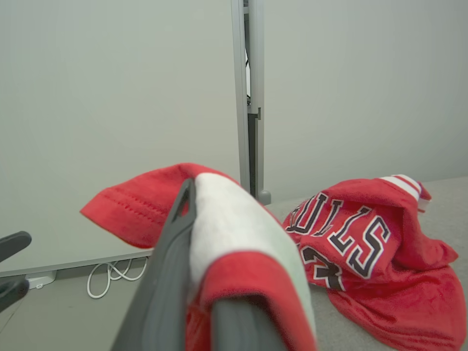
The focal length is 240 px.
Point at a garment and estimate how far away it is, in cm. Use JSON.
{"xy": [371, 257], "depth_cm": 21.6}
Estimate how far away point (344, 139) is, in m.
0.722
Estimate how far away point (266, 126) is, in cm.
68.8
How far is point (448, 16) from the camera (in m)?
0.602
